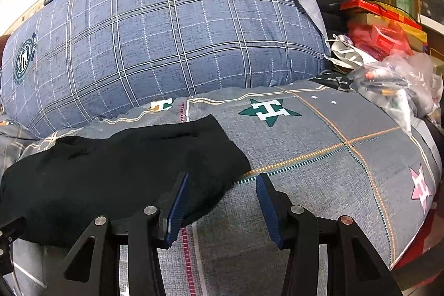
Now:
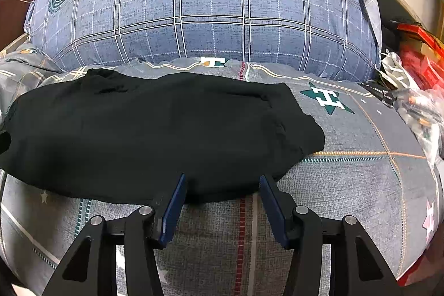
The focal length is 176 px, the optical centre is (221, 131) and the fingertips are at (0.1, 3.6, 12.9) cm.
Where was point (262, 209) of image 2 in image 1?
[202, 234]
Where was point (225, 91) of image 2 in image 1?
[160, 137]
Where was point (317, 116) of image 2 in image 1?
[256, 133]
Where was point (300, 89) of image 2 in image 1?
[239, 110]
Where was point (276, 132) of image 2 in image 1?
[203, 165]
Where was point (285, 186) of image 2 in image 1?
[221, 211]
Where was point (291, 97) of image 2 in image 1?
[218, 127]
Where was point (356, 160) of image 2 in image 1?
[302, 165]
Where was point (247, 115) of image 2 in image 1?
[179, 155]
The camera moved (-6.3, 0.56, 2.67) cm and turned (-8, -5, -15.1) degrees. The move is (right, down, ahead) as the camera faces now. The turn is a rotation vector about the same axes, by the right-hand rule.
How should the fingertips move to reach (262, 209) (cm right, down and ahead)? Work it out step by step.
Match in image 1: (202, 234)
Lens distortion: too large to triangulate
Depth ≈ 13.6 cm
Right of the camera ≈ 3.5 cm
Down from the camera ≈ 6.7 cm
From the fingertips = (right, down, depth) - fingertips = (3.5, 6.7, 13.6) - (0.1, 3.6, 12.9) = (3.4, 3.1, 0.7) cm
Between the fingers? no
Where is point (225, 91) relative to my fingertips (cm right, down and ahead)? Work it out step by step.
Match in image 1: (160, 137)
Lens distortion: too large to triangulate
Depth ≈ 20.2 cm
Right of the camera = (x - centre x) * depth / focal length = (225 - 221) * 20.2 / 176 = 0.5 cm
Down from the camera = (y - centre y) * depth / focal length = (91 - 131) * 20.2 / 176 = -4.6 cm
From the fingertips = (right, down, depth) - fingertips = (0.5, -4.6, 20.2) - (0.1, 3.6, 12.9) = (0.4, -8.2, 7.3) cm
Between the fingers? no
